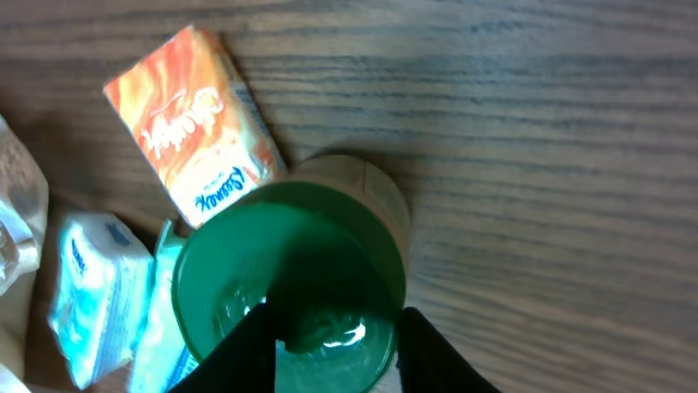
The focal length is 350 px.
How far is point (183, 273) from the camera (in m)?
0.090
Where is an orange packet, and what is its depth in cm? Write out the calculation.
Position in the image: (180, 99)
Endpoints: (145, 157), (248, 91)
Apparent size = √((248 - 145)² + (157 - 91)²) = 122 px
Actual size ≈ 5.4 cm
Depth = focal length · actual size / apparent size = 350 · 5.4 / 122 = 15.5 cm
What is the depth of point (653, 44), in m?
0.136
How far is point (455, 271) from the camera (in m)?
0.172
